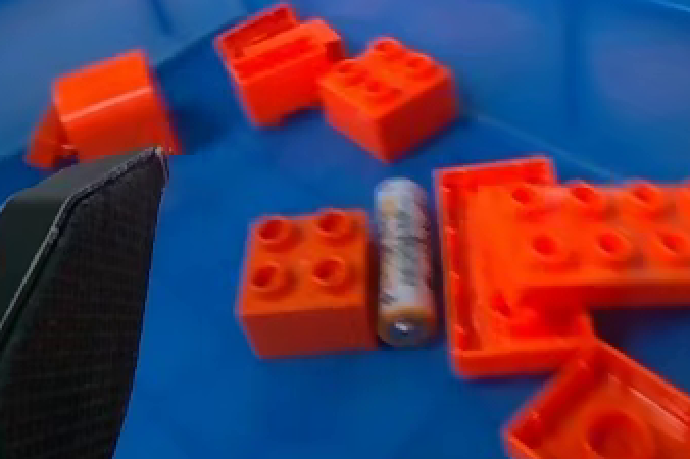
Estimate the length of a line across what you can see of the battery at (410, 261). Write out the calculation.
True span ≈ 1.3 cm
Opposite edges: (378, 263), (429, 261)
Apparent span = √((429 − 378)² + (263 − 261)²) = 51 px
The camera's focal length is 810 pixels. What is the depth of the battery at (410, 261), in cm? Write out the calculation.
Depth = focal length × true span ÷ apparent span = 810 × 1.3 ÷ 51 = 20.6 cm
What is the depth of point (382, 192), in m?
0.22
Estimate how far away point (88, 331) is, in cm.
7.4
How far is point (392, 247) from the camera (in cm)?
20.5
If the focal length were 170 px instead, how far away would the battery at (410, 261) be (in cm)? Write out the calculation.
Depth = focal length × true span ÷ apparent span = 170 × 1.3 ÷ 51 = 4.3 cm
